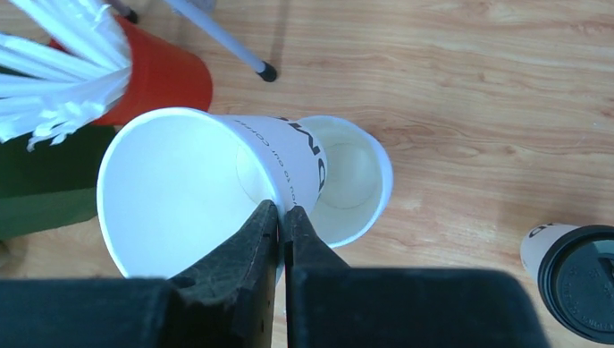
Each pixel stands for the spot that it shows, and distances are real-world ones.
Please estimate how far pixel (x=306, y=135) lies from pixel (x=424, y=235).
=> My estimate is 11.4 inches.
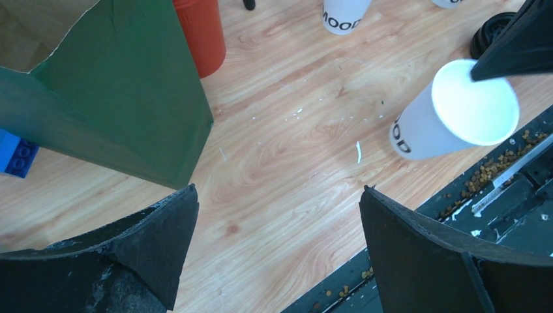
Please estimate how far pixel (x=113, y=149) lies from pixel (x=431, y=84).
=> My estimate is 11.5 inches.
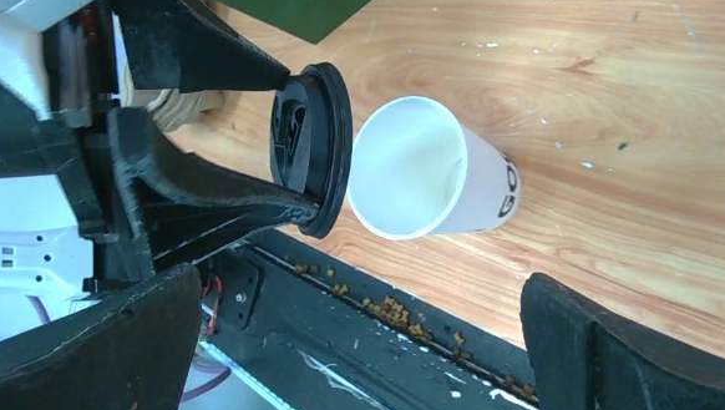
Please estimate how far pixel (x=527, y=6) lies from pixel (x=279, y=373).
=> My estimate is 15.7 inches.
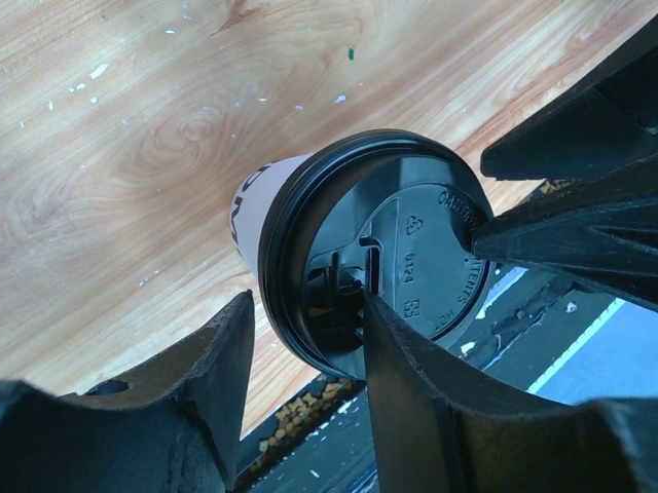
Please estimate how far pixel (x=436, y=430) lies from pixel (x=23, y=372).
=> My estimate is 8.9 inches.
